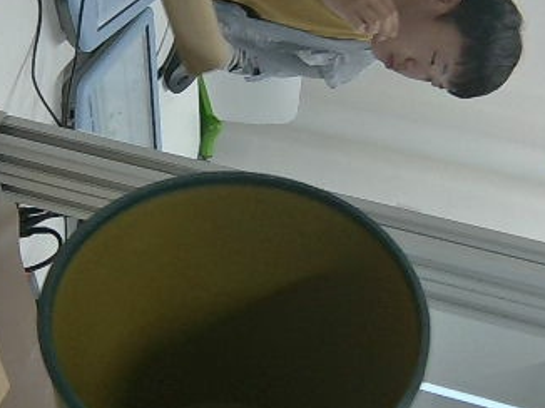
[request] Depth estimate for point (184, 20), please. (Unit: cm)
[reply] 15.6 cm
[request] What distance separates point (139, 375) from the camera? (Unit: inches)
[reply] 8.6 in
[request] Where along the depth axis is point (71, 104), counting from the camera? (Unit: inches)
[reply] 35.5 in
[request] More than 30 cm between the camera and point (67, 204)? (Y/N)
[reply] Y
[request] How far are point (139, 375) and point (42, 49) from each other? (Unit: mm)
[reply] 694 mm
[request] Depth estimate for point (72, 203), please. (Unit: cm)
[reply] 55.1 cm
